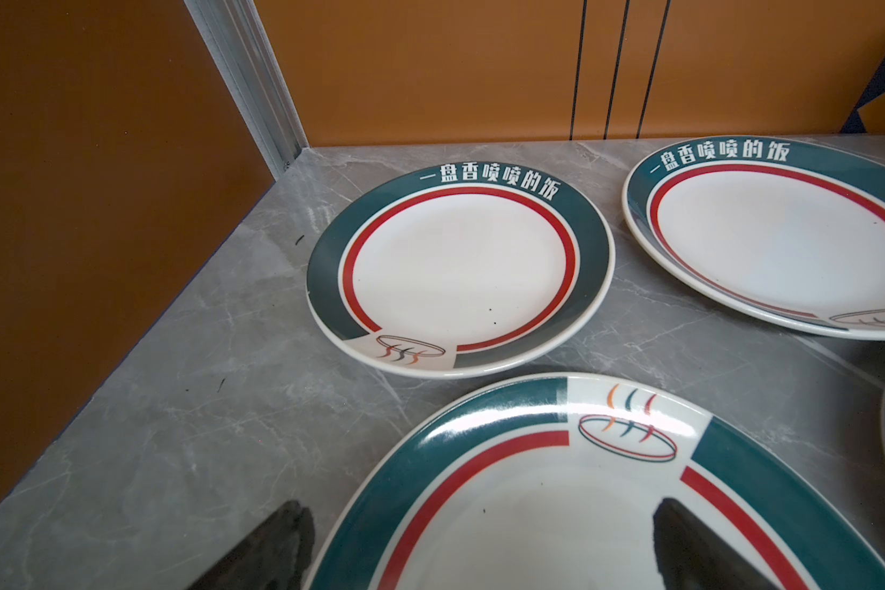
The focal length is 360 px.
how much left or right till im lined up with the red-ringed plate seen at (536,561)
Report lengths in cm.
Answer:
2.4 to the right
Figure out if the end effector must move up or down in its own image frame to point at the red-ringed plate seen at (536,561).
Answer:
down
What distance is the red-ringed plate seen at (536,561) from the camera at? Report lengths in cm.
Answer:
14.5
